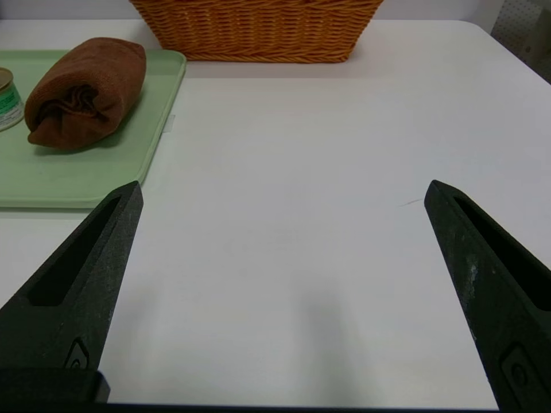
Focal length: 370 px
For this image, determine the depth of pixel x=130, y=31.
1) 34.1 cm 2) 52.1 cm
2
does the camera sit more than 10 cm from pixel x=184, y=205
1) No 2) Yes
2
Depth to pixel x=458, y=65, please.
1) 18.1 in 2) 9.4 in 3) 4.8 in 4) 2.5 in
1
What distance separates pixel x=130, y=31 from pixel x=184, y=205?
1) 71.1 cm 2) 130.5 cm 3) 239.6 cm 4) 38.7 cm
4
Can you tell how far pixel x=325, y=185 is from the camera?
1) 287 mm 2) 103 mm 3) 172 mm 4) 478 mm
1
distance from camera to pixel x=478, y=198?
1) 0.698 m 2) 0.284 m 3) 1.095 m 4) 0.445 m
2
